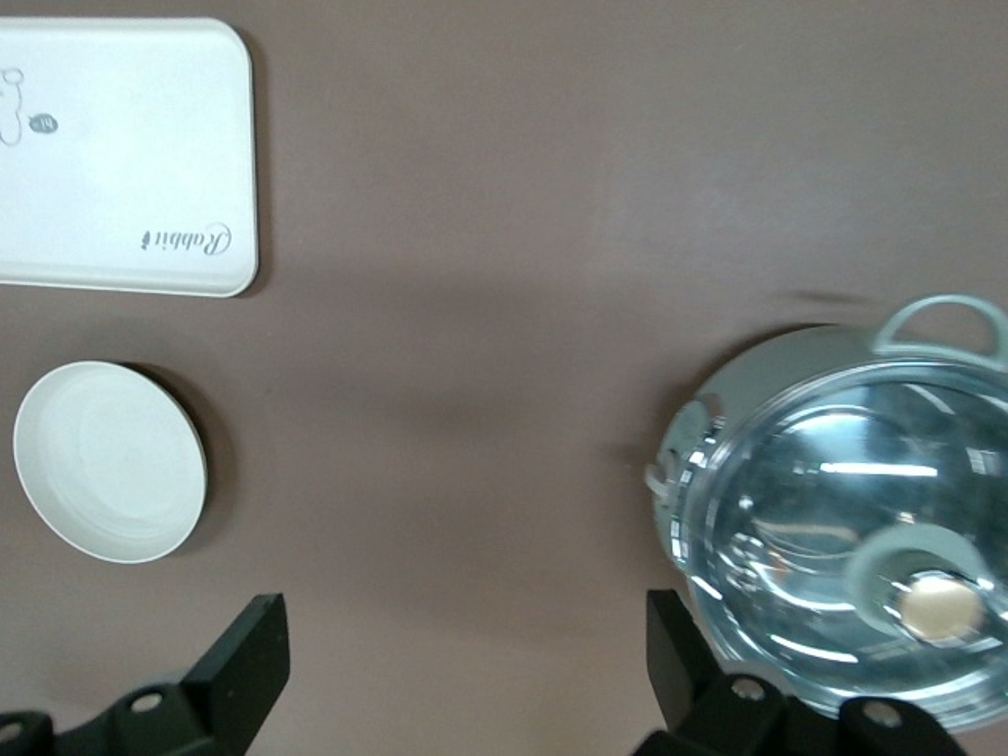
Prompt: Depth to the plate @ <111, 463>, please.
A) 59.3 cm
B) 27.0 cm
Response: A

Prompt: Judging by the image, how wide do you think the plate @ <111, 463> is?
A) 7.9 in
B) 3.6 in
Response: A

